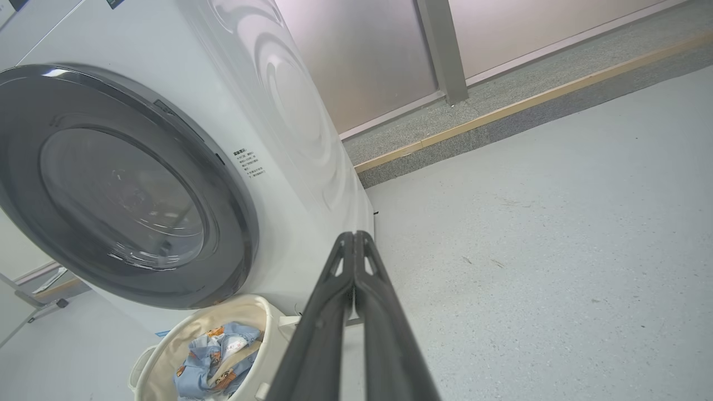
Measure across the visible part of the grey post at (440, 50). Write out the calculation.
Real span: about 10.5 cm
Endpoints: (431, 53), (457, 46)
Span in pixels = sqrt((457 - 431)^2 + (53 - 46)^2) = 27 px
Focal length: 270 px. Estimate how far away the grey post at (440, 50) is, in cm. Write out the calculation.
Distance = focal length * real span / span in pixels = 270 * 10.5 / 27 = 105.0 cm
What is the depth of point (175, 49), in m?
0.34
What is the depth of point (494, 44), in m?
1.16
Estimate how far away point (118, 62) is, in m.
0.35
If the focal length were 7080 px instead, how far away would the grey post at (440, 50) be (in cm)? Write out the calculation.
Distance = focal length * real span / span in pixels = 7080 * 10.5 / 27 = 2753.3 cm
